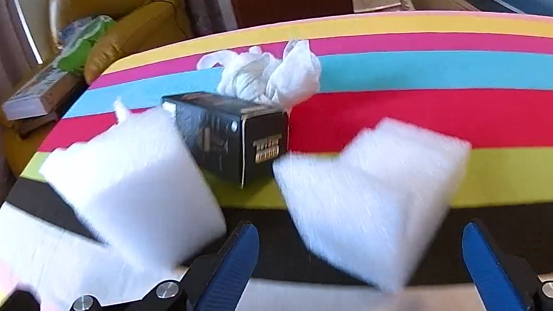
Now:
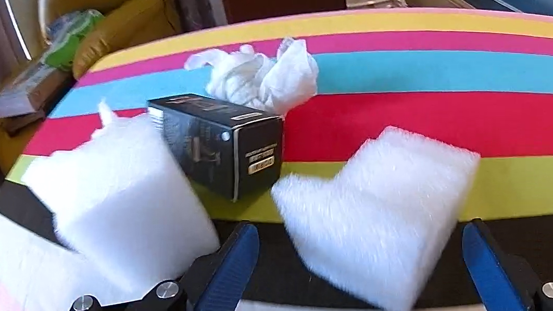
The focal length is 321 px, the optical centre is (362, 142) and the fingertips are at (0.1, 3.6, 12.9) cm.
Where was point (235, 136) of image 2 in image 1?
[243, 126]
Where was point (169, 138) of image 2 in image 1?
[182, 129]
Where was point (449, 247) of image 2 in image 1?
[443, 231]
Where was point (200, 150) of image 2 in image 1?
[210, 140]
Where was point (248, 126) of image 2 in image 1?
[255, 118]
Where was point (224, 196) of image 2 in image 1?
[232, 183]
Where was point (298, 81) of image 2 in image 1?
[302, 78]
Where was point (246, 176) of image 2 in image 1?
[253, 164]
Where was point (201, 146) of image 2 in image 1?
[211, 136]
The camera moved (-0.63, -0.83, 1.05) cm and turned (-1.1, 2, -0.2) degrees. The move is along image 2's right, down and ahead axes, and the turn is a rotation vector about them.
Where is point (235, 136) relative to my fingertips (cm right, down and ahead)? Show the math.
Same point in image 1: (243, 126)
Lens distortion: small
With the camera's turn undone = (243, 126) rotated by (1.1, -2, 0.2) degrees = (230, 119)
Parallax in y = 119 - 136 = -17 px
Pixels from centre = 119 - 142 = -23 px
Depth = (focal length * move down - pixels from centre * move ahead) / parallax = (321 * (-0.83) - (-23) * 1.05) / (-17) = (-266.43 - (-24.15)) / (-17) = -242.28 / (-17) = 14.3 cm
Right of the camera: about -6.0 cm
Down from the camera: about -0.3 cm
Offset = (right, down, depth) - fingertips = (-6.0, -0.3, 14.3) - (0.1, 3.6, 12.9) = (-6.1, -3.9, 1.4) cm
Would the fingertips close on that exact spot? no
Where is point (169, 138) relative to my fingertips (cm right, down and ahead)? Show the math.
Same point in image 1: (182, 129)
Lens distortion: significant, but it mostly cancels in the depth
With the camera's turn undone = (182, 129) rotated by (1.1, -2, 0.2) degrees = (167, 122)
Parallax in y = 122 - 138 = -16 px
Pixels from centre = 122 - 142 = -20 px
Depth = (focal length * move down - pixels from centre * move ahead) / parallax = (321 * (-0.83) - (-20) * 1.05) / (-16) = (-266.43 - (-21)) / (-16) = -245.43 / (-16) = 15.3 cm
Right of the camera: about -10.6 cm
Down from the camera: about -0.2 cm
Offset = (right, down, depth) - fingertips = (-10.6, -0.2, 15.3) - (0.1, 3.6, 12.9) = (-10.7, -3.8, 2.4) cm
Would the fingertips close on that exact spot? no
